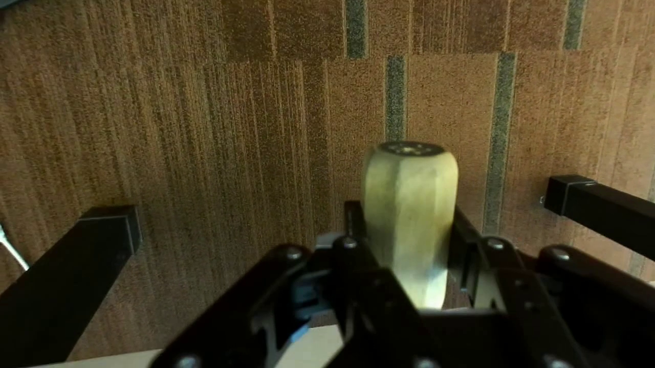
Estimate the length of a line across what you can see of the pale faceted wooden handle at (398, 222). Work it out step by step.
True size ≈ 3.2 cm
Edge pixels: (365, 219), (450, 228)
Size in the image = sqrt((450 - 365)^2 + (228 - 219)^2) = 85 px
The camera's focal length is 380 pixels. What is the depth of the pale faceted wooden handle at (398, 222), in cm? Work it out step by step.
Depth = focal length * true size / size in the image = 380 * 3.2 / 85 = 14.3 cm
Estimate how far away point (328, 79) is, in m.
0.94
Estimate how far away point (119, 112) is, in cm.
85.5
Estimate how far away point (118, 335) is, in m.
1.02
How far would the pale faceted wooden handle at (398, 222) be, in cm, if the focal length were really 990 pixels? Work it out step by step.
Depth = focal length * true size / size in the image = 990 * 3.2 / 85 = 37.3 cm
